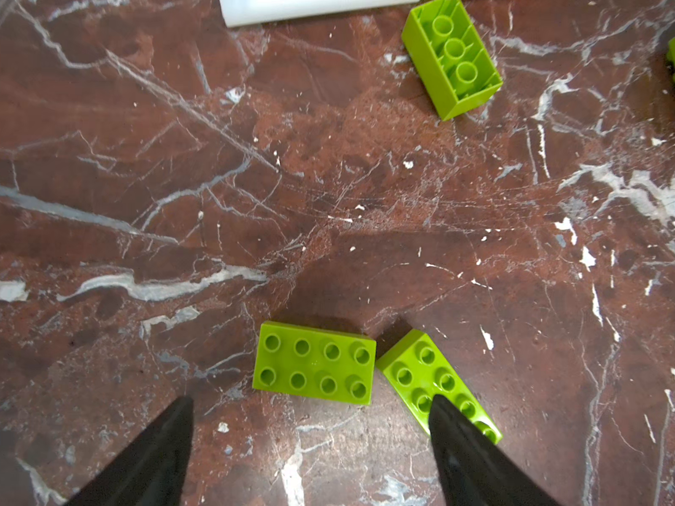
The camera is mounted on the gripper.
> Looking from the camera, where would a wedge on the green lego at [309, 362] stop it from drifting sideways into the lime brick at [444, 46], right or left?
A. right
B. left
A. right
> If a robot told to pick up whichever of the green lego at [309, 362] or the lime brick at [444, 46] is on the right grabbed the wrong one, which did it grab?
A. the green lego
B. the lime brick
A. the green lego
